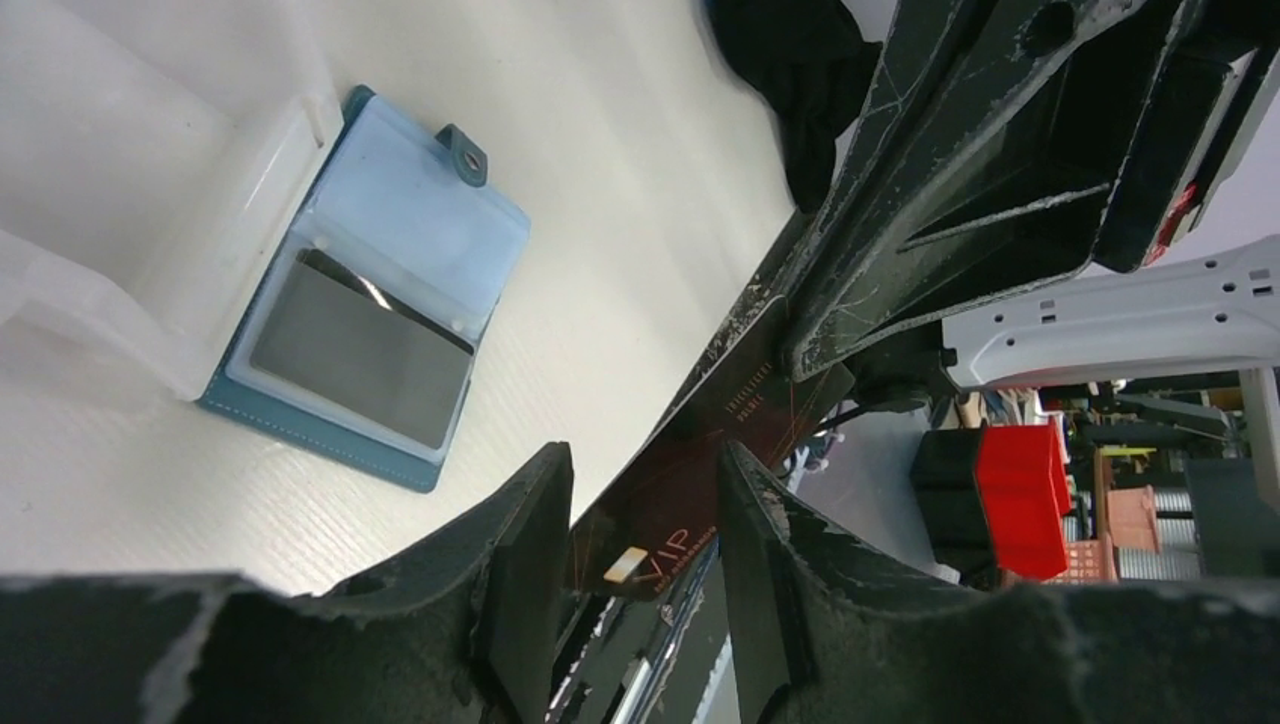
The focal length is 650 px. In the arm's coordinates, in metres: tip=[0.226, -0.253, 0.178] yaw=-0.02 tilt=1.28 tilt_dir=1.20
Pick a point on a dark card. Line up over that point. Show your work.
Dark card: pixel (642, 534)
Where the gripper would land: (316, 476)
Offset right in the image ~ 0.012 m
Offset up in the image ~ -0.021 m
Image right, in the arm's axes = (cos(yaw), sin(yaw)) = (cos(-0.02), sin(-0.02)) = (1.000, -0.020)
Image up, in the arm's axes = (-sin(yaw), cos(yaw)) = (0.020, 1.000)
Move = offset right * image right + offset up * image up = 0.012 * (1.000, -0.020) + (-0.021) * (0.020, 1.000) = (0.012, -0.021) m
Goal = tip + move = (0.226, -0.253) + (0.012, -0.021) = (0.238, -0.274) m
Distance to move = sqrt(0.012**2 + (-0.021)**2) = 0.024 m
Lined up to begin with (within 0.02 m)? 0.024 >= 0.02, so no
